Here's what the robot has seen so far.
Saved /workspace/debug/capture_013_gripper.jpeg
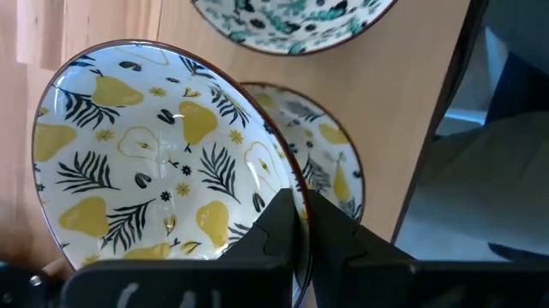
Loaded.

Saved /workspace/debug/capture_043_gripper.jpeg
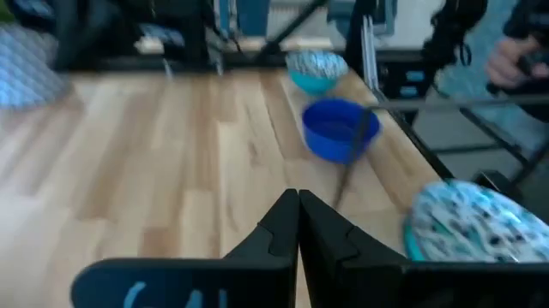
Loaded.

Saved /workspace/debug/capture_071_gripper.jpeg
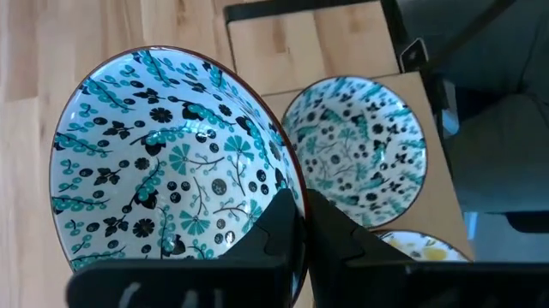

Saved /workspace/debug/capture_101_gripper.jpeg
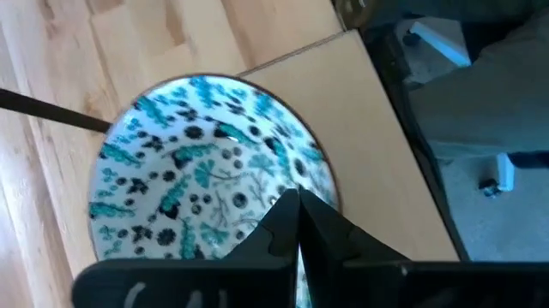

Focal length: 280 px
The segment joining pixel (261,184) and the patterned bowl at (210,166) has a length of 0.031 meters.
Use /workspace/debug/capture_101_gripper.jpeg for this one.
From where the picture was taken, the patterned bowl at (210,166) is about 0.159 meters away.
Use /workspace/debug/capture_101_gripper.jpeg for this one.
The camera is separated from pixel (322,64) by 0.205 meters.
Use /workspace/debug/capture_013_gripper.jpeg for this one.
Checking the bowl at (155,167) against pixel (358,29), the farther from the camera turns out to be the bowl at (155,167).
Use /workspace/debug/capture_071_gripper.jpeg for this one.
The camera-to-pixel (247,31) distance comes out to 0.343 meters.
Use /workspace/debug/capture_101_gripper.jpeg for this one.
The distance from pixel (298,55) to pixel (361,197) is 0.114 meters.
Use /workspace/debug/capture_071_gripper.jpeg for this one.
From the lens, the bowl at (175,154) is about 0.147 meters away.
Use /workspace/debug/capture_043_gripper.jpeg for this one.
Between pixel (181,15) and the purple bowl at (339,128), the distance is 0.356 meters.
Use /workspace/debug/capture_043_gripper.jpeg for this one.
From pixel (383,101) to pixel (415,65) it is 0.186 meters.
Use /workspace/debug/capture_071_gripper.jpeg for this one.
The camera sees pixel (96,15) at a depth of 0.344 meters.
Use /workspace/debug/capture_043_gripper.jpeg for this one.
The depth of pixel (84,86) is 0.533 meters.
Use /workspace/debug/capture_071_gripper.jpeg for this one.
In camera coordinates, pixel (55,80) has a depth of 0.331 meters.
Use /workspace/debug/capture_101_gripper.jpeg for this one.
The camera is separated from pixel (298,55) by 0.207 meters.
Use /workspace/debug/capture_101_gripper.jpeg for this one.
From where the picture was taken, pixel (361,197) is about 0.197 meters away.
